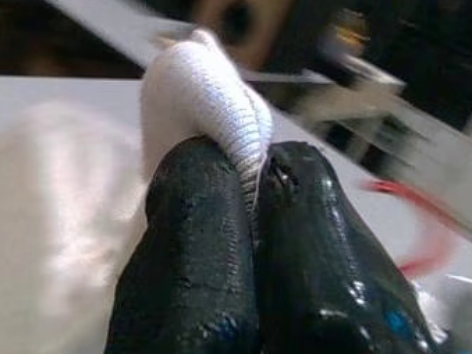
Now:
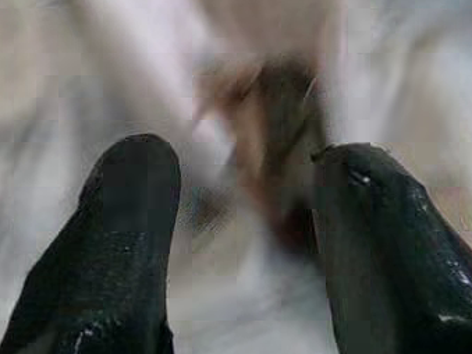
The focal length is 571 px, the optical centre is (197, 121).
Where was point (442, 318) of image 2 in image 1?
on the gripper
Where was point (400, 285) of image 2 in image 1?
on the gripper
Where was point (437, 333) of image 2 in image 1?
on the gripper
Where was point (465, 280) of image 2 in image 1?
on the gripper
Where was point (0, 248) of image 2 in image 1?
out of view
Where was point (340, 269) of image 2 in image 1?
on the gripper
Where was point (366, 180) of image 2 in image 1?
on the gripper
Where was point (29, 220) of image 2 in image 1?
out of view
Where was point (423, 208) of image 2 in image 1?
on the gripper
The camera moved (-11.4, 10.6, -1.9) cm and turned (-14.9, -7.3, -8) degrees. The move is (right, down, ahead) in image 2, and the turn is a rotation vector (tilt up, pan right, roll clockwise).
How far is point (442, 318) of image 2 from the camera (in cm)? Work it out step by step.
Same point in image 1: it moves with the camera, so can't triangulate
Estimated depth ~ 6.0 cm
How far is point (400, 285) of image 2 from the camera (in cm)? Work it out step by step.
Same point in image 1: it moves with the camera, so can't triangulate
Estimated depth ~ 6.5 cm
